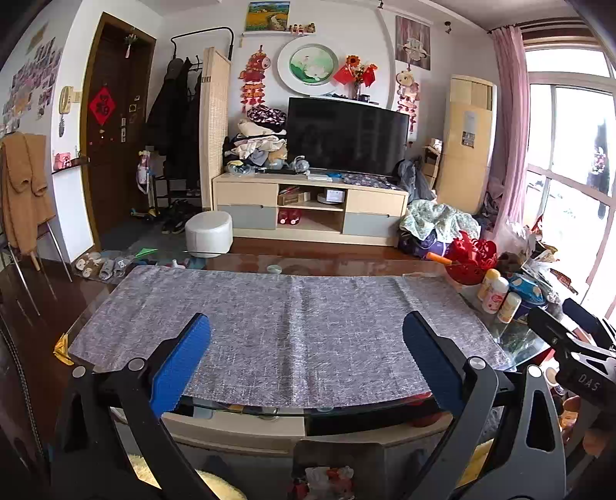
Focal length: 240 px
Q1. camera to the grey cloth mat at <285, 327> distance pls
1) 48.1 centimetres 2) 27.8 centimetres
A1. 1

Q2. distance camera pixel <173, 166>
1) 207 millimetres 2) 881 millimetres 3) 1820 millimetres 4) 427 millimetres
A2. 3

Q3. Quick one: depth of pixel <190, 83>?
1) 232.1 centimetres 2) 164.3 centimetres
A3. 2

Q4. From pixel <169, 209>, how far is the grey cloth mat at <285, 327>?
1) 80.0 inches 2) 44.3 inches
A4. 1

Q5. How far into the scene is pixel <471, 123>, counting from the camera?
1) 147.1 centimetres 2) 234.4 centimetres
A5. 1

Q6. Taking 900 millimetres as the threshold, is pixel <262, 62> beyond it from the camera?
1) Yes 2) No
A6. 1

